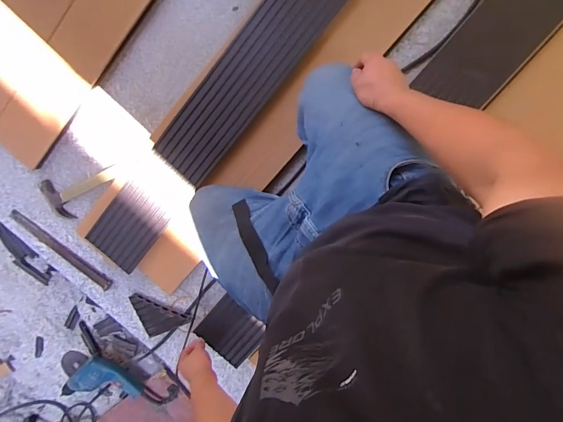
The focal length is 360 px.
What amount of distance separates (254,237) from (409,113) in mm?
329

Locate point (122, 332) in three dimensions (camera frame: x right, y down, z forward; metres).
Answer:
(-0.493, 0.375, 1.122)

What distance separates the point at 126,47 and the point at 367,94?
64.5 centimetres

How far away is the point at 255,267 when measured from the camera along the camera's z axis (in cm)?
64.2

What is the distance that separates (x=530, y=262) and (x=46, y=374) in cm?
144.3

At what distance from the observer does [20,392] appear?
3.979 feet

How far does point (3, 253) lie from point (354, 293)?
1232mm

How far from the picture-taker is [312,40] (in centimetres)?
83.6

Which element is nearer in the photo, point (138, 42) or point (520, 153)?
point (520, 153)

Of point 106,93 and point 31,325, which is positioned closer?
point 106,93

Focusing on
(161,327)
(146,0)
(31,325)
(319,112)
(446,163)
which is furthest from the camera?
(31,325)

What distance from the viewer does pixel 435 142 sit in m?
0.48

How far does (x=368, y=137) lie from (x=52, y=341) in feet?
3.85

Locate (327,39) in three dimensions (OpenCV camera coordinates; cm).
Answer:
(10.5, -39.3, 83.1)

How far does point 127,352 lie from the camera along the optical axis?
1.15 meters

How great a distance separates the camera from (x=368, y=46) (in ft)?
2.68

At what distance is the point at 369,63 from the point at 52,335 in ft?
3.98

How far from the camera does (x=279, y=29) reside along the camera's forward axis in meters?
0.84

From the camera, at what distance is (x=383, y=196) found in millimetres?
549

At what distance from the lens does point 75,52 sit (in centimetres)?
87.1

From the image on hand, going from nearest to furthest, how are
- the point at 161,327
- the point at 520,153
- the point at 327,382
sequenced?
the point at 327,382
the point at 520,153
the point at 161,327

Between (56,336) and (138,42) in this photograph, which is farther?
(56,336)

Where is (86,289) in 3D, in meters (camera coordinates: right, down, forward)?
(-0.559, 0.225, 1.040)
